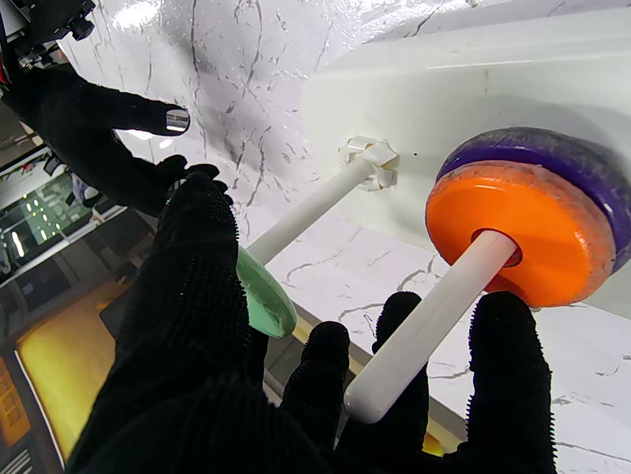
3D distance between the spot at pixel (328,124) and the spot at pixel (95,241): 49.7 inches.
the spot at pixel (443,78) distance from viewpoint: 4.5 inches.
3D dist the spot at pixel (382,266) to the spot at pixel (91,145): 8.8 inches.
extra depth of the spot at pixel (91,145) over the spot at pixel (328,124): 2.6 inches.
the spot at pixel (9,308) camera distance: 39.5 inches.
